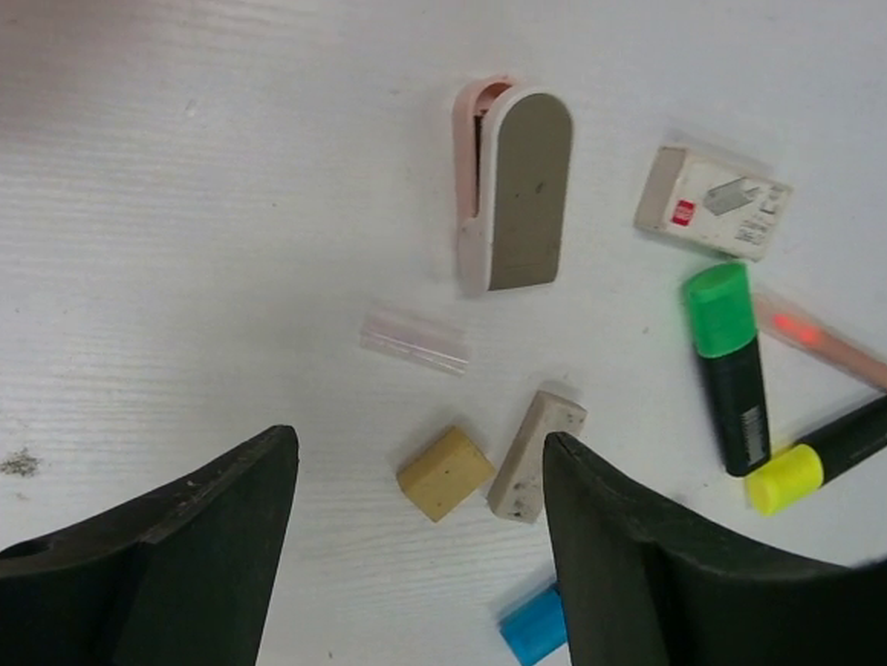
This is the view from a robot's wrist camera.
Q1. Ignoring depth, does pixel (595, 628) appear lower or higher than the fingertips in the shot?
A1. Pixel (595, 628) is lower in the shot.

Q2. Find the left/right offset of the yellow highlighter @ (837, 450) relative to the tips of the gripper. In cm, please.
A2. 20.0cm right, approximately.

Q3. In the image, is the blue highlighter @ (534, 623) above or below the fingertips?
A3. In the image, the blue highlighter @ (534, 623) is below the fingertips.

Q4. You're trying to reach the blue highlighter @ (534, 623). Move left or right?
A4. The blue highlighter @ (534, 623)? right.

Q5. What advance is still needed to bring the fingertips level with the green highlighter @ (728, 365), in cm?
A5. 7.8cm more.

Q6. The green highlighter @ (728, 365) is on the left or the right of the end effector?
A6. Pretty sure it's right.

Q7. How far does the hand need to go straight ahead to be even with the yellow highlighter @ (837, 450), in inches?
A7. The yellow highlighter @ (837, 450): 2.9in.

